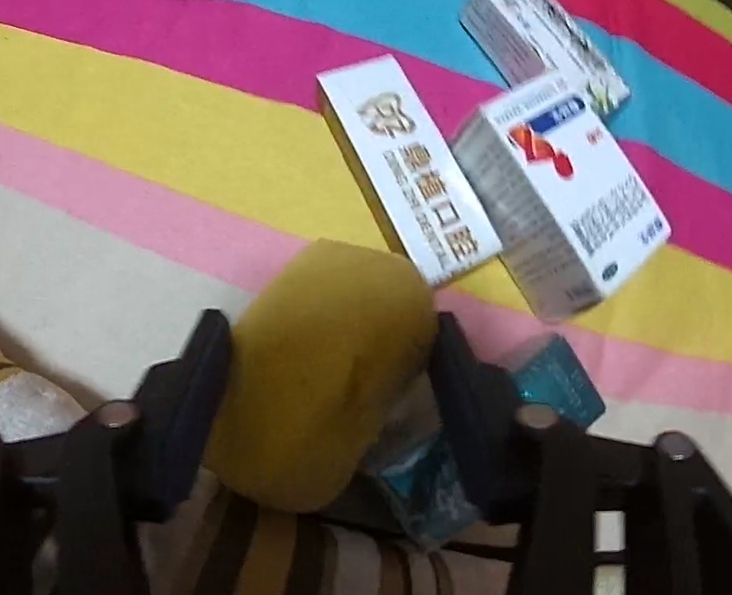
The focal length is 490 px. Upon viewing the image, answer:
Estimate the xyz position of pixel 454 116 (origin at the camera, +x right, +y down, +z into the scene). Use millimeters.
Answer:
(34, -67, 174)

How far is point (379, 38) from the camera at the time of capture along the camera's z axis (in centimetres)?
17.7

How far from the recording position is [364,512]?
14.0 centimetres

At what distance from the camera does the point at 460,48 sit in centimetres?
18.3

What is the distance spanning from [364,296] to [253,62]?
4.37 inches

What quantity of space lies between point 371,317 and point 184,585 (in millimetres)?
73

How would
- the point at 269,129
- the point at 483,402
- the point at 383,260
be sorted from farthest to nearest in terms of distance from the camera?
the point at 269,129, the point at 383,260, the point at 483,402

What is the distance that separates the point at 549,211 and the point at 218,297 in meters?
0.102

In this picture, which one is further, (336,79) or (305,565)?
(336,79)

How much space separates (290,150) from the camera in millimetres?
161

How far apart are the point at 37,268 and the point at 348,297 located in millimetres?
109

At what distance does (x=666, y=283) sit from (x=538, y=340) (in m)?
0.076

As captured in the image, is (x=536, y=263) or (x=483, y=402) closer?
(x=483, y=402)

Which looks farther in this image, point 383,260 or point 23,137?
point 23,137

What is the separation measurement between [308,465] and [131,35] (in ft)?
0.560

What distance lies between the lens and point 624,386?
0.166 m

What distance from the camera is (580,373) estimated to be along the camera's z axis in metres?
0.137

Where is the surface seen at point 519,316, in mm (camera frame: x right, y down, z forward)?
(53, 8, 164)

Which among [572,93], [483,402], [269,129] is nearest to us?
[483,402]

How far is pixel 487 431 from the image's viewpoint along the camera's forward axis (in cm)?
8.3

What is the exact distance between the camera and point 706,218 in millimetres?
189

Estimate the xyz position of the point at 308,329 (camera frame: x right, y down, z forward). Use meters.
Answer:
(-0.013, 0.007, 0.108)

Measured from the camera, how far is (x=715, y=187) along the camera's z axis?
0.194 m
